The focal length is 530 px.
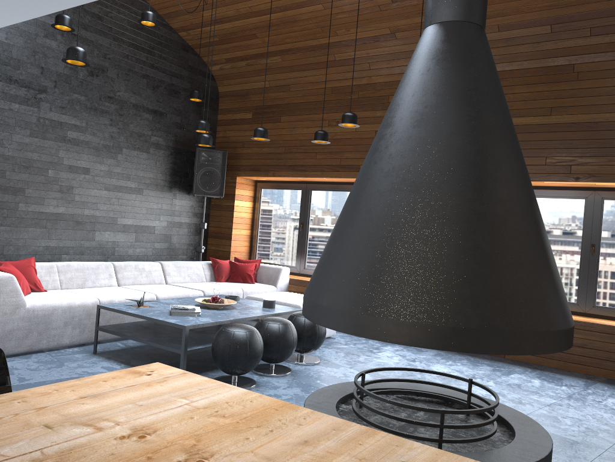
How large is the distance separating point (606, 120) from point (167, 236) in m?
5.74

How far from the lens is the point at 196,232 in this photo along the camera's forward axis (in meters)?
8.24

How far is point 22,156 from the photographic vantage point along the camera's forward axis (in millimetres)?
5963

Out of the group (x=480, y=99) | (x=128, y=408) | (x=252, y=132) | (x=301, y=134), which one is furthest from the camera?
(x=252, y=132)

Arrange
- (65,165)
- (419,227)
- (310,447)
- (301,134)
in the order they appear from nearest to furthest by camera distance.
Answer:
(310,447) < (419,227) < (65,165) < (301,134)

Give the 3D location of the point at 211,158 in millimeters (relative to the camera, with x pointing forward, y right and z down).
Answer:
(7852, -1412, -1051)

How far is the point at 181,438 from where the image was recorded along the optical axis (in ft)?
4.14

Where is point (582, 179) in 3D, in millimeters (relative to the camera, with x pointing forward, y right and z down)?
(5524, 2850, -521)

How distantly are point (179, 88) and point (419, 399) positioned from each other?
6.27 m

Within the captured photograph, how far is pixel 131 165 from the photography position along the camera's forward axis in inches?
282

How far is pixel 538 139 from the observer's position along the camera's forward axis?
5780mm

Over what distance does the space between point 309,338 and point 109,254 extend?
3.44 m

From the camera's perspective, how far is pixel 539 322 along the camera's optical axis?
1.96 metres

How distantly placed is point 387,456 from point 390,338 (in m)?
0.72

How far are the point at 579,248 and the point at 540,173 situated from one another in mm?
974

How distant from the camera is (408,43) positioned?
253 inches

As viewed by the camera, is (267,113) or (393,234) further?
(267,113)

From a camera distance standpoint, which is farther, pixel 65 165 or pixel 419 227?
pixel 65 165

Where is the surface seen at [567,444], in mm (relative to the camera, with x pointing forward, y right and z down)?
(3412, 1668, 1375)

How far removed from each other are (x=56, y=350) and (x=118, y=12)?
4.42m

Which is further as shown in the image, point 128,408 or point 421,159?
point 421,159

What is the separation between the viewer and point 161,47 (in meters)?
7.46

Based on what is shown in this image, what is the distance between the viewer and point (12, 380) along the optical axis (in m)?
3.79
